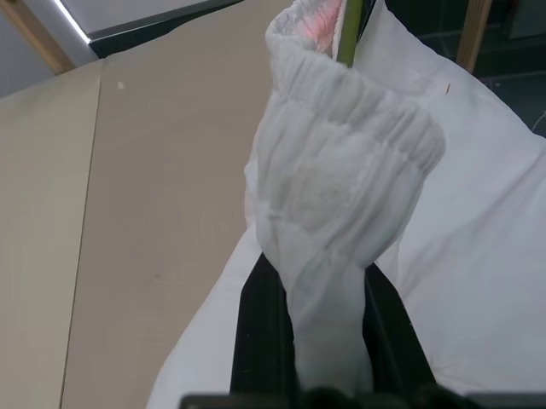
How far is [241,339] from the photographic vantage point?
0.202 feet

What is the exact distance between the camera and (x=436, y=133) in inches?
2.56

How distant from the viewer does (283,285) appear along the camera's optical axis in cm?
6.9

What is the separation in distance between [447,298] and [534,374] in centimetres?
5.2

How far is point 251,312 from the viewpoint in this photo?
0.214 feet

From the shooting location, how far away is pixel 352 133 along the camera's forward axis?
6.3cm

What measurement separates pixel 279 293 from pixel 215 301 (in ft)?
0.561

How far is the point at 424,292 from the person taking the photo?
204 mm

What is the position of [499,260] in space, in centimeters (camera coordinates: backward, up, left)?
(-20.2, -3.3, -14.1)

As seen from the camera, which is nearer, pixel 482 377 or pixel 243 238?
pixel 482 377

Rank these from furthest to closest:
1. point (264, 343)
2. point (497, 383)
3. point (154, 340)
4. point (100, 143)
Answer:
point (100, 143) > point (154, 340) > point (497, 383) > point (264, 343)

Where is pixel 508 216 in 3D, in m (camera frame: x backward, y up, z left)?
(-0.212, -0.007, -0.153)

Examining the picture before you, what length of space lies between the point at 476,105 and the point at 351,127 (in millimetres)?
277

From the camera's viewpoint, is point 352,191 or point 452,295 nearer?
point 352,191

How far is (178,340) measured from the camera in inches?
8.90

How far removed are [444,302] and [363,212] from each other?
17.0 centimetres

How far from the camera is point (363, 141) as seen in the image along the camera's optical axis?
0.063 metres

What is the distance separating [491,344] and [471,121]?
17.6cm

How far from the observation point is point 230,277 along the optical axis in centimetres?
23.5

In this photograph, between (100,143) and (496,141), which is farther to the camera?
(100,143)

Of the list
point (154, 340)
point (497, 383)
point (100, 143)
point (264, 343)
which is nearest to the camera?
point (264, 343)

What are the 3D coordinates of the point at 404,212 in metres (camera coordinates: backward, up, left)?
(-0.067, -0.001, -0.027)
